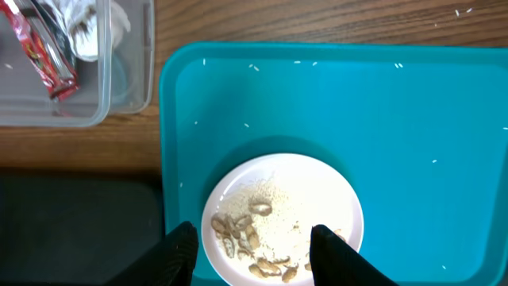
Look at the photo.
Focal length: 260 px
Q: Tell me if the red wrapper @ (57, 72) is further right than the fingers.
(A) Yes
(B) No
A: B
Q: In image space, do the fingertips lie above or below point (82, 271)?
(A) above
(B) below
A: A
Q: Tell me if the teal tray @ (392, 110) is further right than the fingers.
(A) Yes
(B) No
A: A
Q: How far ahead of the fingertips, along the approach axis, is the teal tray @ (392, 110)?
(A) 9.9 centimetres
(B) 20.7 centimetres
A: B
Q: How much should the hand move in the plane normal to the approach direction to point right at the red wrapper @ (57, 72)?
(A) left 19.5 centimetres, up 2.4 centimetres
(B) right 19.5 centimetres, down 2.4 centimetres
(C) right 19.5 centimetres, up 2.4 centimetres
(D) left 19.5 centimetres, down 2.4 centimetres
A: A
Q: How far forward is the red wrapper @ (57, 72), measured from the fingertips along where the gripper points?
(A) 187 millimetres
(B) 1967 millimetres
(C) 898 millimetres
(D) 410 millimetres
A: A
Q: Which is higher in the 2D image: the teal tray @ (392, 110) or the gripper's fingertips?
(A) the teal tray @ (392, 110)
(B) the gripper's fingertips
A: A
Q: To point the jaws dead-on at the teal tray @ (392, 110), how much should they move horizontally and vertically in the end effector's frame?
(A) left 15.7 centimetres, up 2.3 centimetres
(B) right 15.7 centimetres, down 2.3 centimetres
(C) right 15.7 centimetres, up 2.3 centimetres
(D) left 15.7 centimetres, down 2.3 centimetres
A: B
